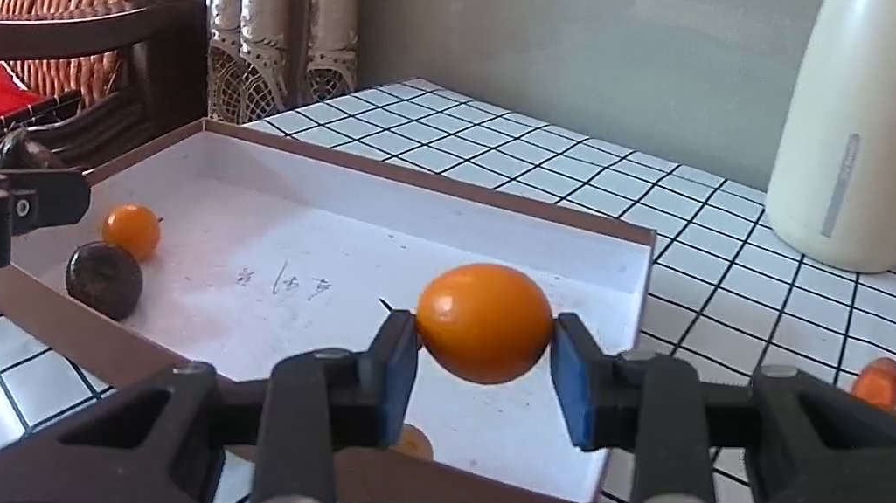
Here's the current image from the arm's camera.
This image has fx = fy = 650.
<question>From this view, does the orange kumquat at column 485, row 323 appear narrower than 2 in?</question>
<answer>Yes.</answer>
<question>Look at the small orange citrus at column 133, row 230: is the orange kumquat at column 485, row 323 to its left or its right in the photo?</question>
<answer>Right.</answer>
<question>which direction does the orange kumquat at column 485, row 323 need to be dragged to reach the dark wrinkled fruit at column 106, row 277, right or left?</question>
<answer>Left.</answer>
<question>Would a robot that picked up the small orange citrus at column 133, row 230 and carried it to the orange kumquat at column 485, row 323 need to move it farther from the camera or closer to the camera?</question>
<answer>Closer.</answer>
